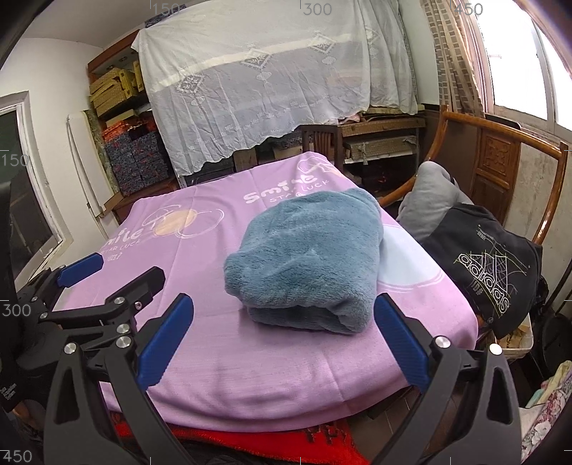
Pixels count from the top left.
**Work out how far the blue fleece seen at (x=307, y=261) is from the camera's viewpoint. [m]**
I'd estimate 0.225 m.

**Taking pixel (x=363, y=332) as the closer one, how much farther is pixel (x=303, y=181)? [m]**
It's 0.436 m deeper.

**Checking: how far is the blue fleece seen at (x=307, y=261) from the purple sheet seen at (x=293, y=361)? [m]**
Roughly 0.116 m in a straight line.

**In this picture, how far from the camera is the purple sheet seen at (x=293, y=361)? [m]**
I'd say 0.217 m.

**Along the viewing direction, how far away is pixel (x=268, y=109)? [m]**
Somewhere near 1.220 m.

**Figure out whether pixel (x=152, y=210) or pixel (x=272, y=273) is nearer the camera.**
pixel (x=272, y=273)

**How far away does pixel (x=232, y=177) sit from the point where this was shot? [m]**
I'd say 0.856 m.

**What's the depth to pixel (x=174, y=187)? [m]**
1.466 m, roughly.

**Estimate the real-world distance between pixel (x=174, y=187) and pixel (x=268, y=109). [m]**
Somewhere around 0.874 m.

